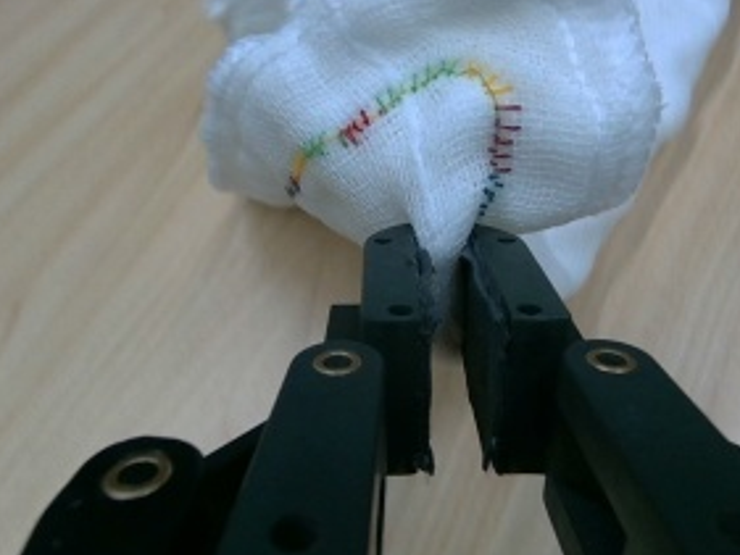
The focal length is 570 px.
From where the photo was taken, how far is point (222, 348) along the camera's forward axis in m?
0.19

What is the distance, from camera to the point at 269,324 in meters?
0.19

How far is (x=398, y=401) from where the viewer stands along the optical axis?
8.5 centimetres

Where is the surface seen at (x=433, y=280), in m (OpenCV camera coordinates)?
(0.013, 0.001, 0.113)

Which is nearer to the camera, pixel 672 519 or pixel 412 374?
pixel 672 519

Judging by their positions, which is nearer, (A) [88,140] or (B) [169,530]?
(B) [169,530]

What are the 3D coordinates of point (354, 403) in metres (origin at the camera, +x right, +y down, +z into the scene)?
(-0.002, 0.015, 0.069)

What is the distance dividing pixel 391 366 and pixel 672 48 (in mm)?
171

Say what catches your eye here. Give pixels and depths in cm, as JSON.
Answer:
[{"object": "white cloth", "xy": [435, 119], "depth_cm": 11.7}]

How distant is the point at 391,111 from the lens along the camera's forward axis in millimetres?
120

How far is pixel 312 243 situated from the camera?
201mm

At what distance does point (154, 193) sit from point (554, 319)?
7.38 inches

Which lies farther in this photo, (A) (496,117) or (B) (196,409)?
(B) (196,409)

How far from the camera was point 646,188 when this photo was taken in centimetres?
18.7

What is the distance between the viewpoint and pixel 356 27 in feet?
0.40

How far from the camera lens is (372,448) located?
0.203 ft

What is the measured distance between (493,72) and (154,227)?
149 mm
